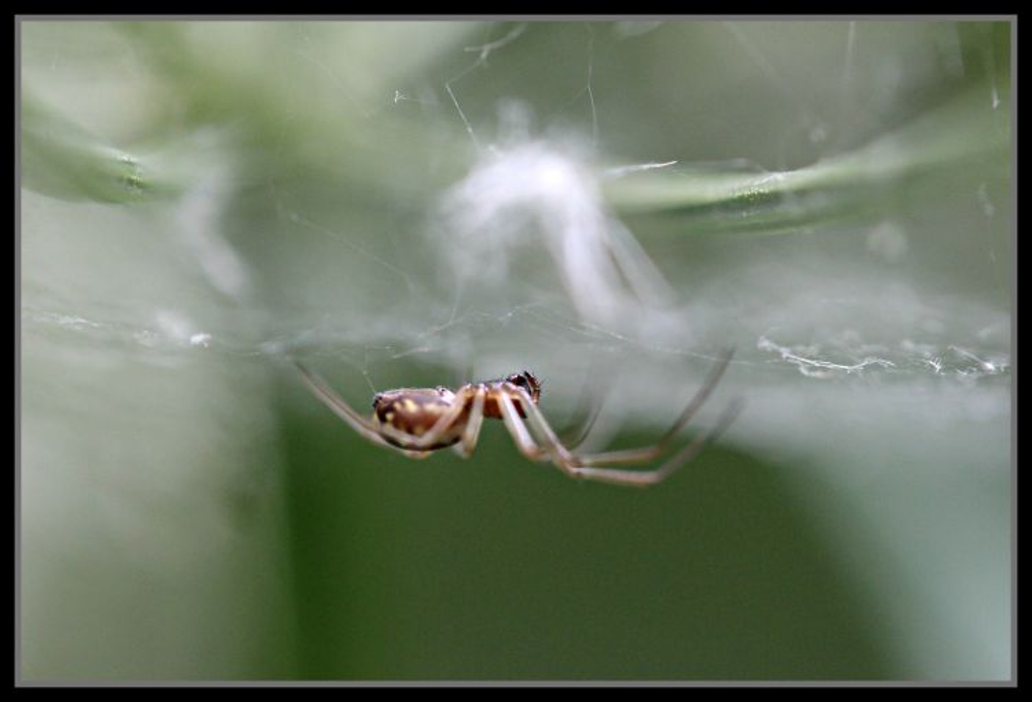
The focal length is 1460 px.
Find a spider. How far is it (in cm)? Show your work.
Pixel: (518, 416)
Edge pixels: (315, 395), (716, 437)
Size in pixels = sqrt((716 - 315)**2 + (437 - 395)**2) = 403 px
Actual size ~ 1.2 cm
Distance = focal length * actual size / size in pixels = 1460 * 1.2 / 403 = 4.3 cm
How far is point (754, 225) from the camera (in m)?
0.041
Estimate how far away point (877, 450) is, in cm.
4.5
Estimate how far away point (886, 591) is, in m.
0.044
